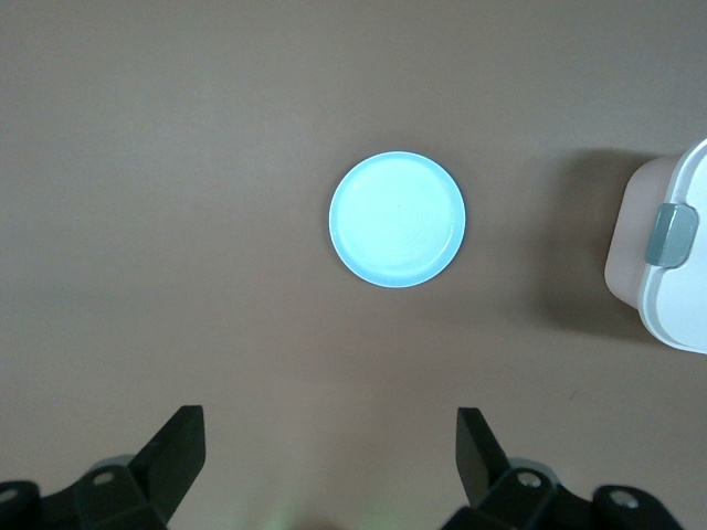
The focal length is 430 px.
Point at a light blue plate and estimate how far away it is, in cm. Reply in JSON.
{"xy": [396, 214], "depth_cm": 59.5}
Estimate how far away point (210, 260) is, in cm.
63.0
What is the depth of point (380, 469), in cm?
67.8
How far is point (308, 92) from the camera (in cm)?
57.8
